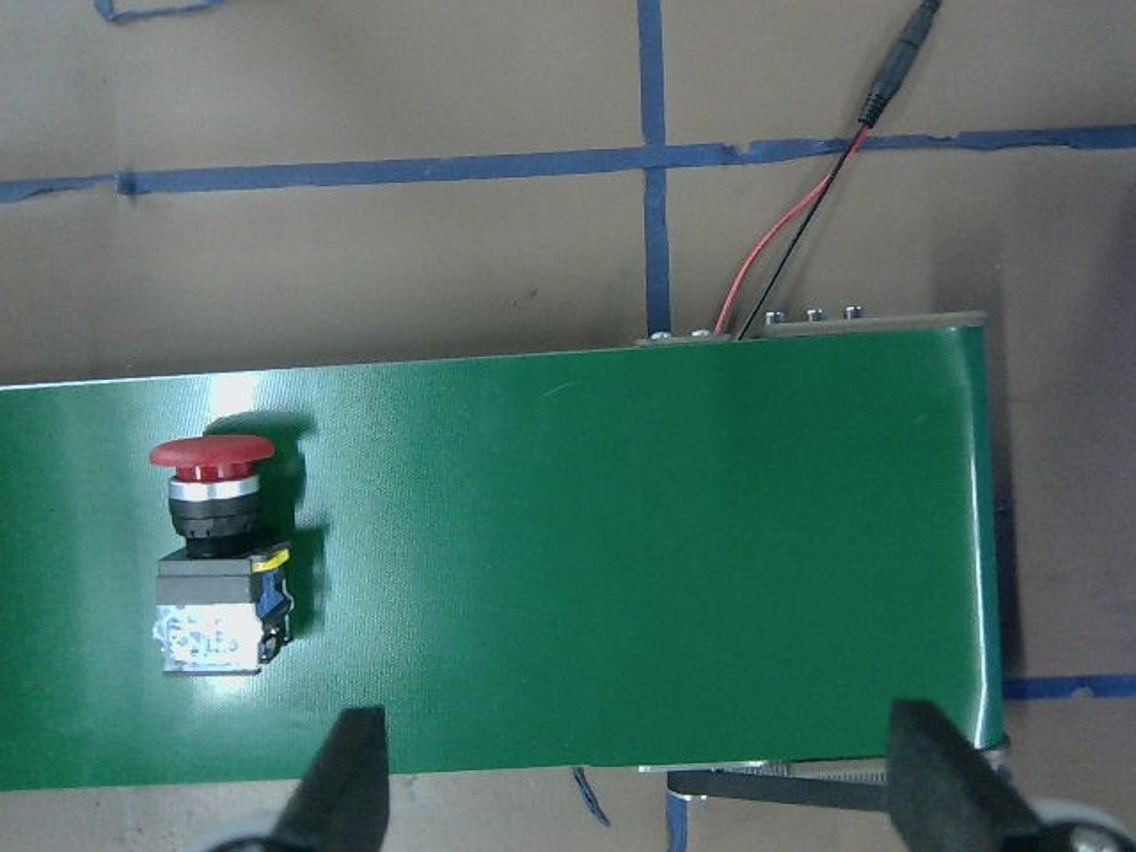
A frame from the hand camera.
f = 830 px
<question>How wide is the red cap from the gripper's point of view? Give it in cm.</question>
<answer>about 1.7 cm</answer>
<question>What's the range from the camera to the red cap? Give it in cm.</question>
<answer>about 28.3 cm</answer>
